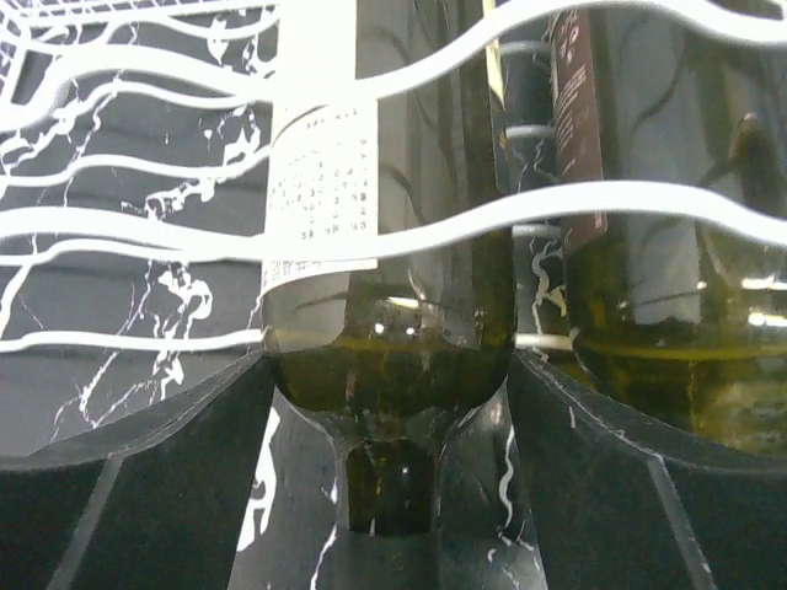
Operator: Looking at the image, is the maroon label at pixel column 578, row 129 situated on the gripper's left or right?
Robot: Right for the maroon label at pixel column 578, row 129.
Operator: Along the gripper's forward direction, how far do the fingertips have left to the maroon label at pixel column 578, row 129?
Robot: 4.5 cm along the approach axis.
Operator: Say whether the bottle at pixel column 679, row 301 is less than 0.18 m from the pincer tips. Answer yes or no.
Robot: Yes
